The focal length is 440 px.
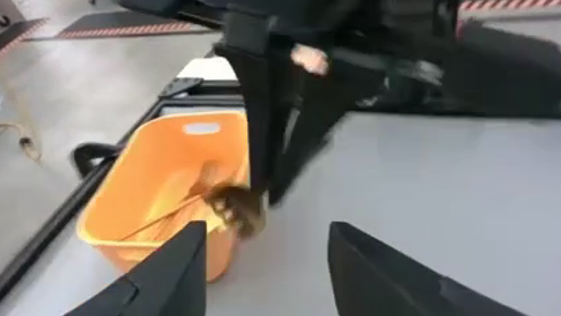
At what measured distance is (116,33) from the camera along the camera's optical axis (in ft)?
12.350

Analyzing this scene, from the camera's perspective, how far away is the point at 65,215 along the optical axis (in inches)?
20.71

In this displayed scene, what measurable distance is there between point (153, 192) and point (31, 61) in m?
3.789

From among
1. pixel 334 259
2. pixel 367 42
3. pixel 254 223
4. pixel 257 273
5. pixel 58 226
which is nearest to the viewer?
pixel 334 259

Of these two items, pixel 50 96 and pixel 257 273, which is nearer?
pixel 257 273

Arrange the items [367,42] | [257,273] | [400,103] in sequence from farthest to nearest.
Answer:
[400,103] > [257,273] > [367,42]

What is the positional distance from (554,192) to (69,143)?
245.7 centimetres

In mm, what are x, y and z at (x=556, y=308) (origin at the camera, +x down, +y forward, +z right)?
(116, 359, 210)

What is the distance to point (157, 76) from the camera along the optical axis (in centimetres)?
293.1

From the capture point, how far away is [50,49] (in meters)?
3.737

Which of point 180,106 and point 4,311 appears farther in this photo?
point 180,106

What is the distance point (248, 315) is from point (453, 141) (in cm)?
30.9

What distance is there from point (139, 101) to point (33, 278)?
2357 mm

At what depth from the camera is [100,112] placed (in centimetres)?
265.2

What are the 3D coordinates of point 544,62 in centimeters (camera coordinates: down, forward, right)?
(-3.1, 15.2, 8.5)

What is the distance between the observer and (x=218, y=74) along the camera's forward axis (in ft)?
2.470

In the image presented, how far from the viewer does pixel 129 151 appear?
0.495m

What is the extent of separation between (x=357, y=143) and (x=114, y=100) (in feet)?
8.255

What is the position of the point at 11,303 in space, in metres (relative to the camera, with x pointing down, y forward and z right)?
(0.157, 0.438, -0.290)

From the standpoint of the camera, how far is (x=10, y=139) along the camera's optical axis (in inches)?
100.77

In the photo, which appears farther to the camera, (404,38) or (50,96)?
(50,96)

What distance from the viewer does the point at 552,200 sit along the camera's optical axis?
1.446 feet

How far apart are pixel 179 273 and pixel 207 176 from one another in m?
0.476
